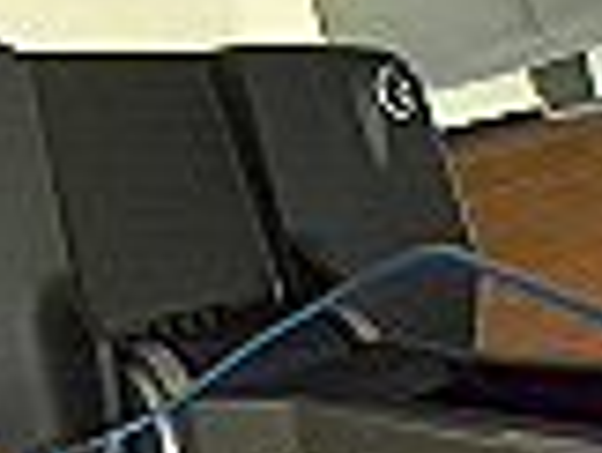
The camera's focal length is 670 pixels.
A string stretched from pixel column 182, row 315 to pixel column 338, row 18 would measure 0.57 m.
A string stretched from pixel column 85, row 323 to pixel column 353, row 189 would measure 0.29 m.
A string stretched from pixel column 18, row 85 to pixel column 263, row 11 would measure 0.52 m.
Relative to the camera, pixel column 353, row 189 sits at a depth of 0.64 m.
